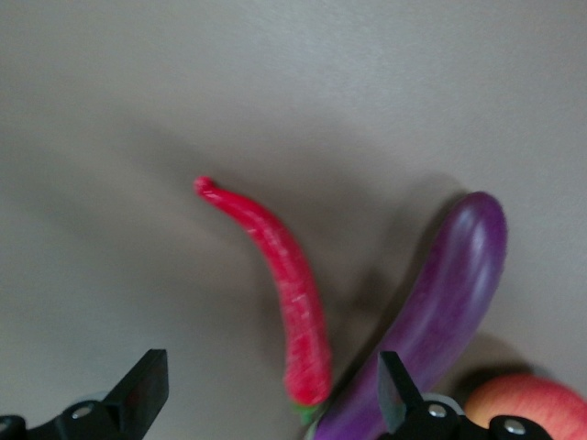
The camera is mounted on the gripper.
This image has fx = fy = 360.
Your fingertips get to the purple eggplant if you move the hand 87 millimetres to the right, 4 millimetres up and 31 millimetres forward.
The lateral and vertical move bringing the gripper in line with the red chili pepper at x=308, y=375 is 18 millimetres to the right and 38 millimetres down.
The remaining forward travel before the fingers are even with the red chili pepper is 55 millimetres.
